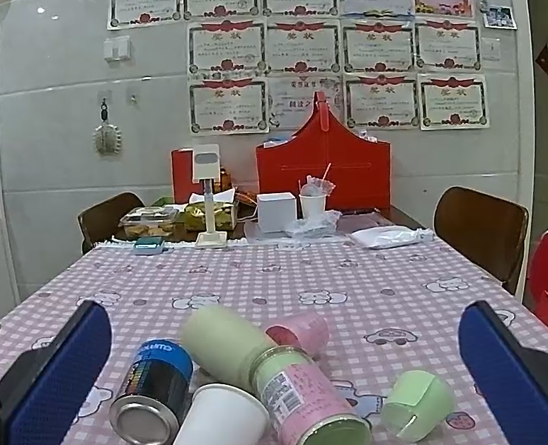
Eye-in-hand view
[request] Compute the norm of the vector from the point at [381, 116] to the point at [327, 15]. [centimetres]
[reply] 41
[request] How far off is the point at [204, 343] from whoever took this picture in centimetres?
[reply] 47
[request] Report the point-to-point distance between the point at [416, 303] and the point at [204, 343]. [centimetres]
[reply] 36
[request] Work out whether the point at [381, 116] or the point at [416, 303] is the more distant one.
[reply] point at [381, 116]
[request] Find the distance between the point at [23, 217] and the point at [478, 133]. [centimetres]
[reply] 182
